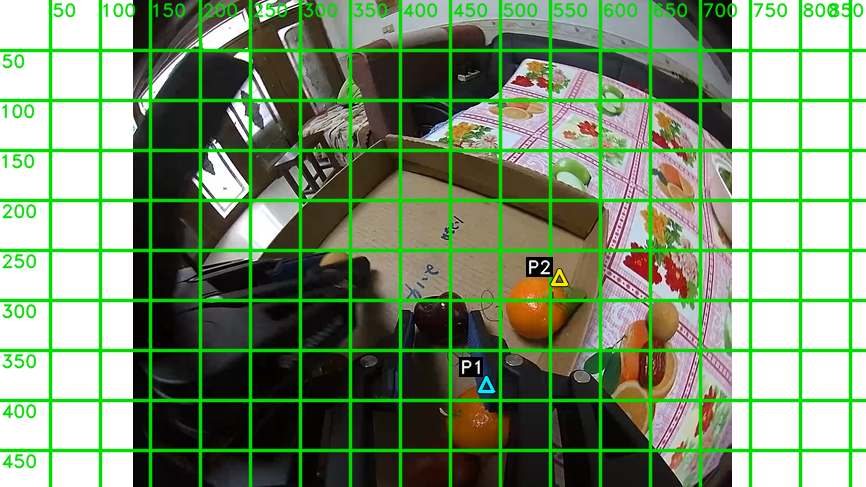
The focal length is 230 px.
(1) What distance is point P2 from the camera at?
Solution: Approximately 137 mm.
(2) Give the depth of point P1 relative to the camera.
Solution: Approximately 68 mm.
